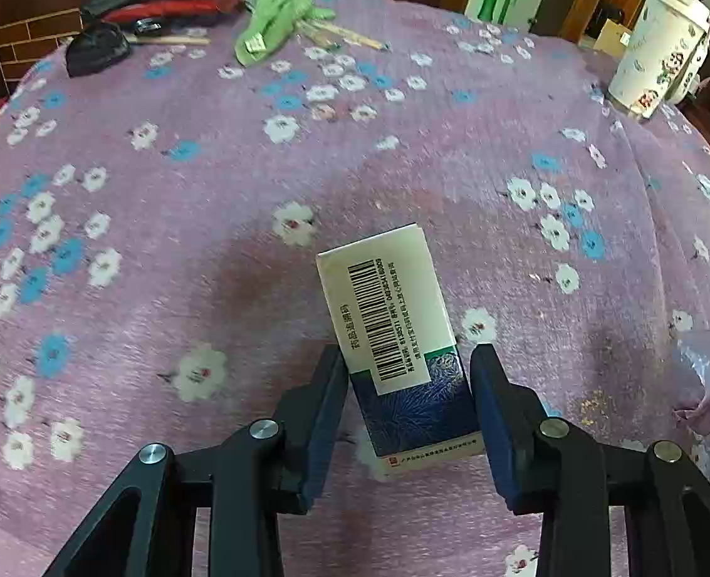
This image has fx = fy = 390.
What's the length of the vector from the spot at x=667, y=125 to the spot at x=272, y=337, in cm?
~54.0 centimetres
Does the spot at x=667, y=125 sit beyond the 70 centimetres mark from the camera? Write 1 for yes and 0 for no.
0
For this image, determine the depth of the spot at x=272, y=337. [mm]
Roughly 162 millimetres.
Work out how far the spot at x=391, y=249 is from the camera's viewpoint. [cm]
11.4 centimetres.
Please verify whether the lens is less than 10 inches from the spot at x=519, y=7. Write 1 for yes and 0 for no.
0
